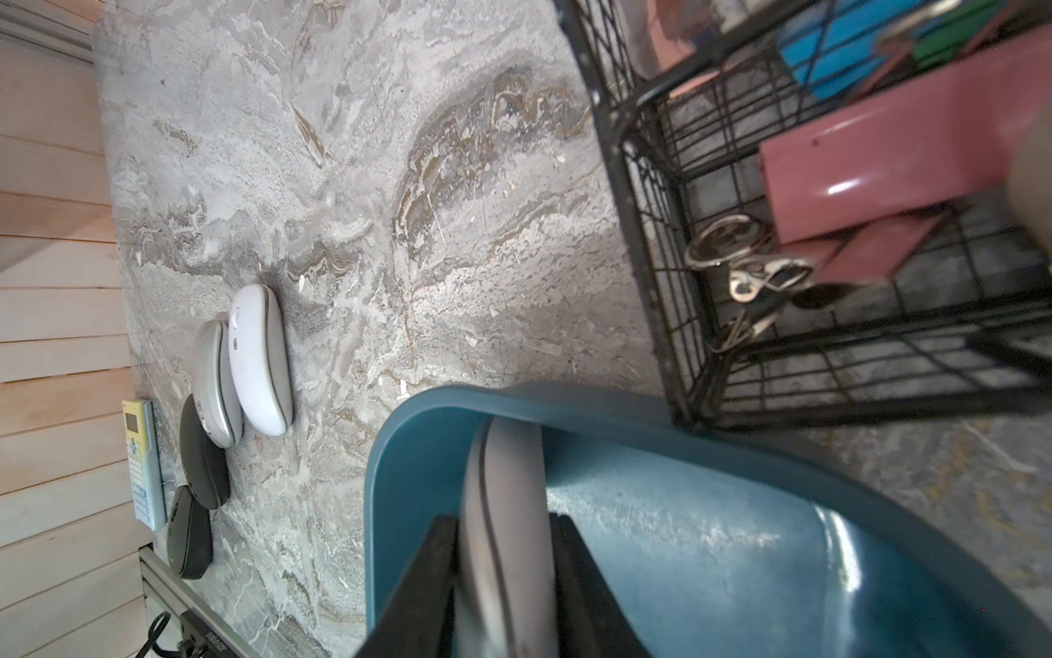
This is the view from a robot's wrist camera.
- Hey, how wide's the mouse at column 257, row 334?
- 0.042 metres
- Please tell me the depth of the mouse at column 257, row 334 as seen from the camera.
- 0.266 metres
